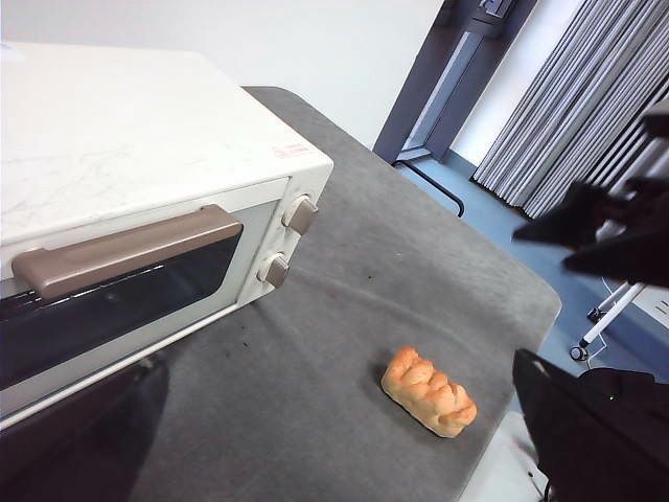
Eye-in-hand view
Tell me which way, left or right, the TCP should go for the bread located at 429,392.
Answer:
To bring the tool in line with the bread located at 429,392, nudge it right.
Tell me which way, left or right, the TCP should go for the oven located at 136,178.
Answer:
To bring the tool in line with the oven located at 136,178, nudge it left.
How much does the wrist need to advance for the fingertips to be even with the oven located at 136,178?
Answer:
The gripper's remaining advance to be level with the oven located at 136,178 is 19.1 cm.
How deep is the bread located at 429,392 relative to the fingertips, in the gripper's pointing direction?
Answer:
Measured along the approach axis, the fingertips are short of the bread located at 429,392 by 32.0 cm.
